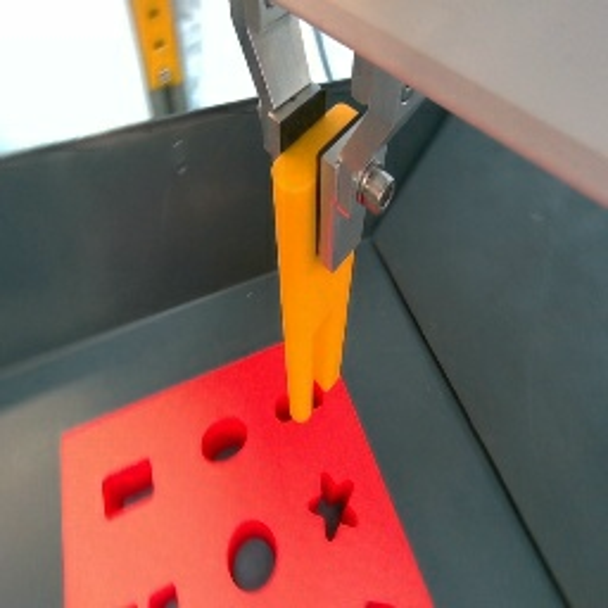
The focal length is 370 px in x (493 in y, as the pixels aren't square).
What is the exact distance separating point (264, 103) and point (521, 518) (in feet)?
1.166

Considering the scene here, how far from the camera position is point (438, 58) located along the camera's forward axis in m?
0.066

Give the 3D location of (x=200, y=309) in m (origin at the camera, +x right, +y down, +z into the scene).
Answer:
(-0.106, 0.005, 0.407)

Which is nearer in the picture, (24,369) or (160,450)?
(160,450)

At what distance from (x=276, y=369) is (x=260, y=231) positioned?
0.436 ft

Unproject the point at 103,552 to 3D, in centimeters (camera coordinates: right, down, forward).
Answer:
(-13.4, 12.9, 25.3)

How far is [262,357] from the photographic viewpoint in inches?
13.03

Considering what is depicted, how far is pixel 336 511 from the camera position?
0.307 metres

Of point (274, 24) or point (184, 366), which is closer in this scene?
point (274, 24)

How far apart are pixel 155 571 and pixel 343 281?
0.657 feet

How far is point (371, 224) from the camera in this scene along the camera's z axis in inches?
18.31

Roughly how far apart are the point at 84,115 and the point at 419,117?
35.2 cm

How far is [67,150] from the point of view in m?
0.297

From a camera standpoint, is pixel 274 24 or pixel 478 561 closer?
pixel 274 24

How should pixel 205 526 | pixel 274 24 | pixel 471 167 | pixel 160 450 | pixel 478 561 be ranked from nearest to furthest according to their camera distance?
1. pixel 274 24
2. pixel 205 526
3. pixel 160 450
4. pixel 478 561
5. pixel 471 167

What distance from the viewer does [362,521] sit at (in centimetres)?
27.4

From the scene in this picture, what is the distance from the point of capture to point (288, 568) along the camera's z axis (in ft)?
0.841

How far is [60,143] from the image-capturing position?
0.958ft

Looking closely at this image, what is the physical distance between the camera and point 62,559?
0.291 meters

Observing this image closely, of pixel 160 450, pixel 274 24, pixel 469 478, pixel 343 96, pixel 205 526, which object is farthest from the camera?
pixel 343 96

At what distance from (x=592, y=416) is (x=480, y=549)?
12.3 centimetres

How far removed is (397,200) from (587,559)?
1.028 ft

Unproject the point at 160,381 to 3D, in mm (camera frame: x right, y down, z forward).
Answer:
(-135, 57, 366)
